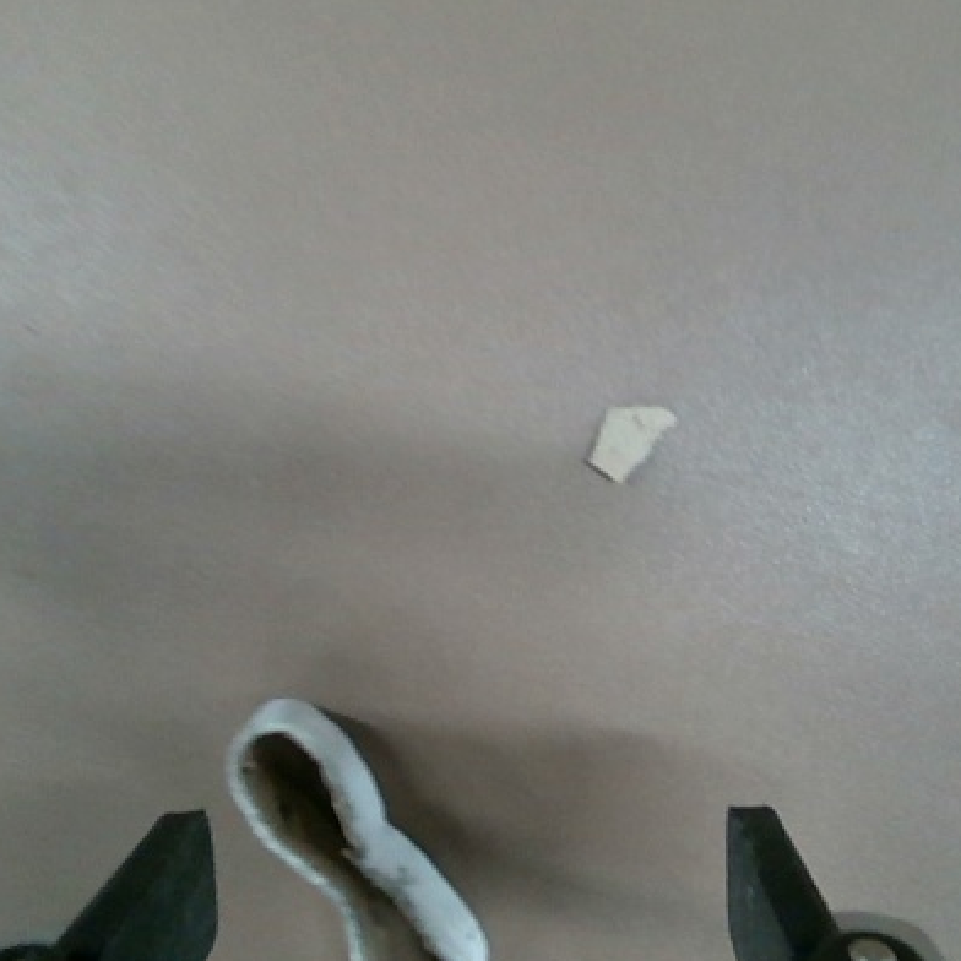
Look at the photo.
Input: So how far away from us is the small pale scrap in this picture?
A: 40.5 centimeters
B: 18.5 centimeters
C: 12.6 centimeters
D: 27.4 centimeters
Output: B: 18.5 centimeters
Input: how far left-right is the small pale scrap relative to the hand
A: 2.9 centimeters to the left
B: 2.9 centimeters to the right
Output: B: 2.9 centimeters to the right
